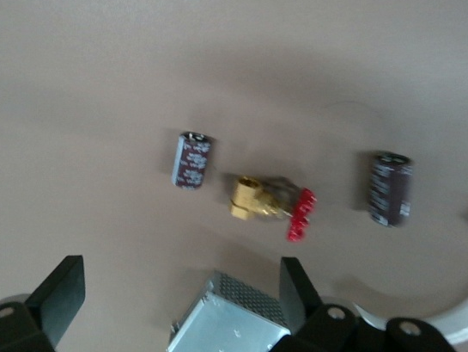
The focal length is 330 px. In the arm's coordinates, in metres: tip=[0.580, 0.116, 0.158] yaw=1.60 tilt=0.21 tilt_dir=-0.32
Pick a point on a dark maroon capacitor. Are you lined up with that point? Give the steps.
Dark maroon capacitor: pixel (193, 145)
Going straight down, the gripper lands at: (202, 172)
Offset right in the image ~ -0.008 m
Offset up in the image ~ 0.026 m
Image right, in the arm's axes = (cos(yaw), sin(yaw)) = (cos(1.60), sin(1.60)) = (-0.029, 1.000)
Image up, in the arm's axes = (-sin(yaw), cos(yaw)) = (-1.000, -0.029)
Move = offset right * image right + offset up * image up = -0.008 * (-0.029, 1.000) + 0.026 * (-1.000, -0.029) = (-0.026, -0.009) m
New position = tip + move = (0.580, 0.116) + (-0.026, -0.009) = (0.554, 0.107) m
Length of the move = sqrt((-0.026)**2 + (-0.009)**2) = 0.028 m
Lined up (within 0.02 m)? 0.028 >= 0.02, so no
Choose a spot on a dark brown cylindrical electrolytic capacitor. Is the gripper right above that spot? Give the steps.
Dark brown cylindrical electrolytic capacitor: pixel (392, 169)
Going straight down, the gripper lands at: (202, 172)
Offset right in the image ~ 0.165 m
Offset up in the image ~ 0.005 m
Image right, in the arm's axes = (cos(yaw), sin(yaw)) = (cos(1.60), sin(1.60)) = (-0.029, 1.000)
Image up, in the arm's axes = (-sin(yaw), cos(yaw)) = (-1.000, -0.029)
Move = offset right * image right + offset up * image up = 0.165 * (-0.029, 1.000) + 0.005 * (-1.000, -0.029) = (-0.010, 0.165) m
New position = tip + move = (0.580, 0.116) + (-0.010, 0.165) = (0.570, 0.281) m
Length of the move = sqrt((-0.010)**2 + 0.165**2) = 0.165 m
Lined up (within 0.02 m)? 0.165 >= 0.02, so no
